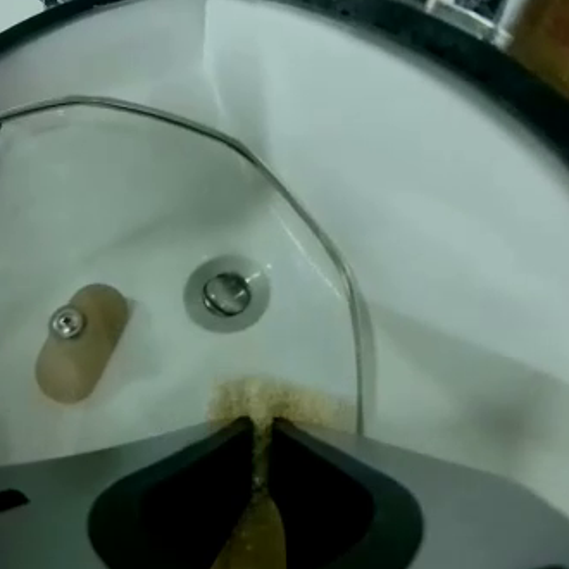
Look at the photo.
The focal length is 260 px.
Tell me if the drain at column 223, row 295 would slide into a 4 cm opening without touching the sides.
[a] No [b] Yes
[a] No
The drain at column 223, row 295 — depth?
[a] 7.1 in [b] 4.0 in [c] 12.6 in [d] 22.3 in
[a] 7.1 in
